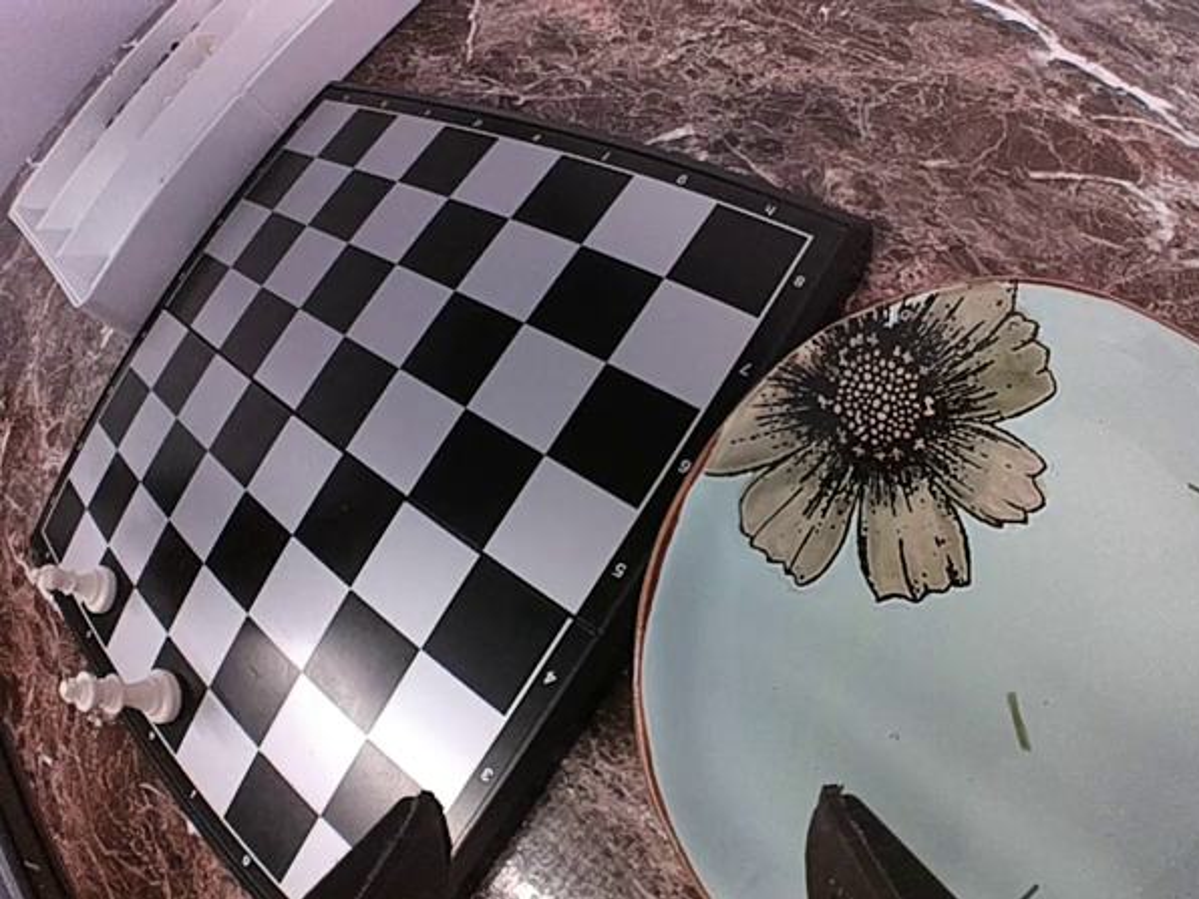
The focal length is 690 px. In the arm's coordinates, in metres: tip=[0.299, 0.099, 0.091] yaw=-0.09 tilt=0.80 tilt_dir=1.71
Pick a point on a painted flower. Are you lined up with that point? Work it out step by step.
Painted flower: pixel (874, 423)
Where the gripper would land if lowered straight down: (692, 787)
Error right in the image ≈ 0.050 m
Error up in the image ≈ 0.089 m
Image right, in the arm's axes = (cos(yaw), sin(yaw)) = (cos(-0.09), sin(-0.09)) = (0.996, -0.090)
Image up, in the arm's axes = (-sin(yaw), cos(yaw)) = (0.090, 0.996)
Move = error right × image right + error up × image up = 0.050 × (0.996, -0.090) + 0.089 × (0.090, 0.996) = (0.058, 0.084) m
Target = tip + move = (0.299, 0.099) + (0.058, 0.084) = (0.357, 0.183) m
Length of the move = √(0.058² + 0.084²) = 0.102 m
Lined up (within 0.02 m)? 0.102 ≥ 0.02, so no
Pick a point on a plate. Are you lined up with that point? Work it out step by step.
Plate: pixel (968, 574)
Where the gripper would land if lowered straight down: (692, 787)
Error right in the image ≈ 0.071 m
Error up in the image ≈ 0.049 m
Image right, in the arm's axes = (cos(yaw), sin(yaw)) = (cos(-0.09), sin(-0.09)) = (0.996, -0.090)
Image up, in the arm's axes = (-sin(yaw), cos(yaw)) = (0.090, 0.996)
Move = error right × image right + error up × image up = 0.071 × (0.996, -0.090) + 0.049 × (0.090, 0.996) = (0.075, 0.042) m
Target = tip + move = (0.299, 0.099) + (0.075, 0.042) = (0.374, 0.141) m
Length of the move = √(0.075² + 0.042²) = 0.086 m
Lined up (within 0.02 m)? 0.086 ≥ 0.02, so no
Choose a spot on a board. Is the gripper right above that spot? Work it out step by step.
Board: pixel (373, 473)
Where the gripper would land if lowered straight down: (692, 787)
Error right in the image ≈ -0.097 m
Error up in the image ≈ 0.089 m
Image right, in the arm's axes = (cos(yaw), sin(yaw)) = (cos(-0.09), sin(-0.09)) = (0.996, -0.090)
Image up, in the arm's axes = (-sin(yaw), cos(yaw)) = (0.090, 0.996)
Move = error right × image right + error up × image up = -0.097 × (0.996, -0.090) + 0.089 × (0.090, 0.996) = (-0.089, 0.097) m
Target = tip + move = (0.299, 0.099) + (-0.089, 0.097) = (0.210, 0.196) m
Length of the move = √((-0.089)² + 0.097²) = 0.132 m
Lined up (within 0.02 m)? 0.132 ≥ 0.02, so no
